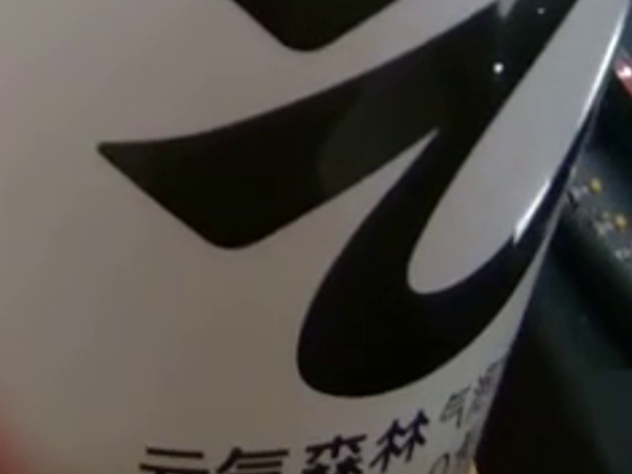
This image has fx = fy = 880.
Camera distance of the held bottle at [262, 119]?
0.06 meters
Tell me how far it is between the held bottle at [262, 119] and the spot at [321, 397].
0.03 meters
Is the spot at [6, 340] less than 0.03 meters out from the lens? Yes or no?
no
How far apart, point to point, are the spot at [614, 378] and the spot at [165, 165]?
0.05 meters
